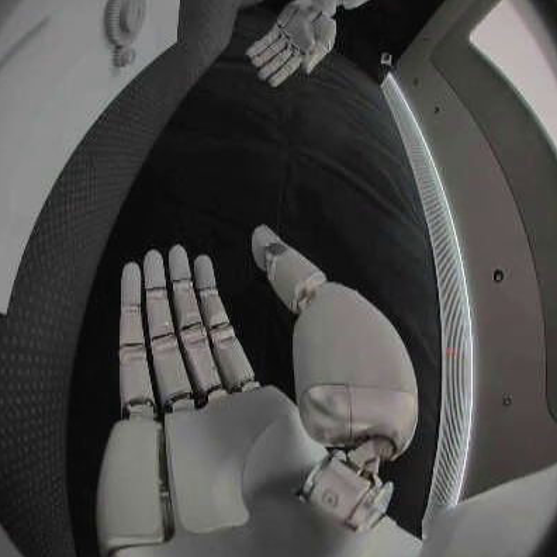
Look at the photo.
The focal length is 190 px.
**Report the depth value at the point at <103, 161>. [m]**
0.150 m

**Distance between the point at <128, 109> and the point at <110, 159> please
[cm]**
6.1 cm

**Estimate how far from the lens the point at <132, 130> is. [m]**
0.188 m

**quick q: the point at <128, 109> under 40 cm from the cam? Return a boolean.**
true

